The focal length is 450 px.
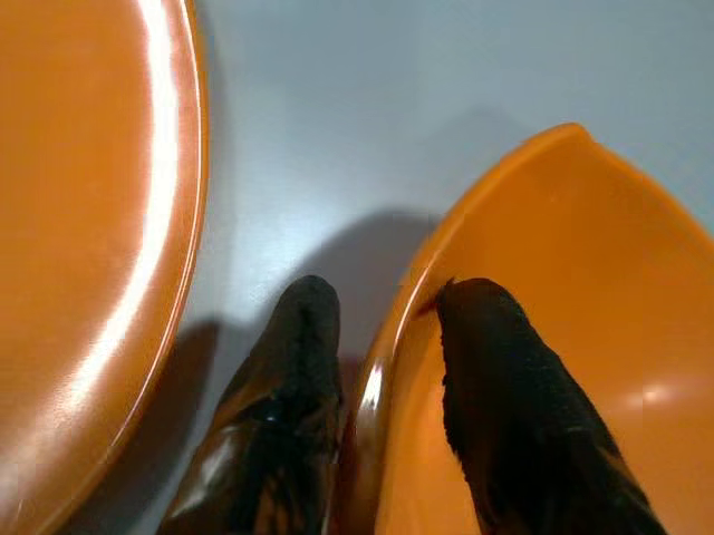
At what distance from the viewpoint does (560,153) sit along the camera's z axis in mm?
106

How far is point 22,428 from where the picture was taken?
3.21 inches

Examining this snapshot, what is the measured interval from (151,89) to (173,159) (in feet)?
0.06

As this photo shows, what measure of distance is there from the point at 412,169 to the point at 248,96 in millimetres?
55

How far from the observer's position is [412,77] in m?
0.15

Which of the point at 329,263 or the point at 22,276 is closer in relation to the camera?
the point at 22,276

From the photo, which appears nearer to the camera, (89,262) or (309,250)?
(89,262)

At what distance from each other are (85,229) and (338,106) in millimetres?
79

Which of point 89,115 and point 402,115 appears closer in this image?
point 89,115

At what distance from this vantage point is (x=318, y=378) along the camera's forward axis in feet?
0.22

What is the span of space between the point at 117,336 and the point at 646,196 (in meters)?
0.13

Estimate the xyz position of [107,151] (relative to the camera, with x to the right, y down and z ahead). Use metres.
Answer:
(-0.054, -0.024, 0.098)

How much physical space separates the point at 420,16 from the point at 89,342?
143 millimetres

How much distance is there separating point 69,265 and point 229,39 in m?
0.07

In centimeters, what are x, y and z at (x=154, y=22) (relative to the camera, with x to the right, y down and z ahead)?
(-4.5, -5.3, 10.1)

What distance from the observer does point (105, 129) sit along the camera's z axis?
3.86 inches

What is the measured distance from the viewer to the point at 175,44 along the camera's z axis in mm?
103

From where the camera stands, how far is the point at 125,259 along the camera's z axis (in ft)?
0.31

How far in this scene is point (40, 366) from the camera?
0.09 metres

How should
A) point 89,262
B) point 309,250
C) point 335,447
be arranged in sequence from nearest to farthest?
1. point 335,447
2. point 89,262
3. point 309,250

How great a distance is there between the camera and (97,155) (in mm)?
97

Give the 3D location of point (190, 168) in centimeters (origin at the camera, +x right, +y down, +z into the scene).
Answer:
(-3.8, -2.1, 10.3)

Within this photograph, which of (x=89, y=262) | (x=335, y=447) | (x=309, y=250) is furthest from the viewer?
(x=309, y=250)
